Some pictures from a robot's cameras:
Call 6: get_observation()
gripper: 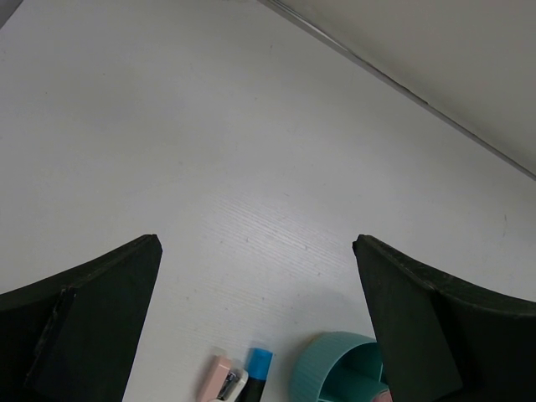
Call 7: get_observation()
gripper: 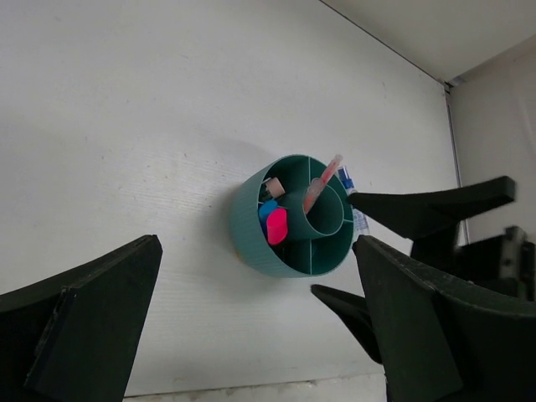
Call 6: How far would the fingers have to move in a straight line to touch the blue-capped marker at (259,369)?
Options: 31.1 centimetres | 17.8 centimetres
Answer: 31.1 centimetres
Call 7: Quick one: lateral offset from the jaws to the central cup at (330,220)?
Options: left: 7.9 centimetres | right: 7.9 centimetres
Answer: right: 7.9 centimetres
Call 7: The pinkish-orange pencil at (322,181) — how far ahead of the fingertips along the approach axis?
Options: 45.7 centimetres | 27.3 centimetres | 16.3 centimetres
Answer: 16.3 centimetres
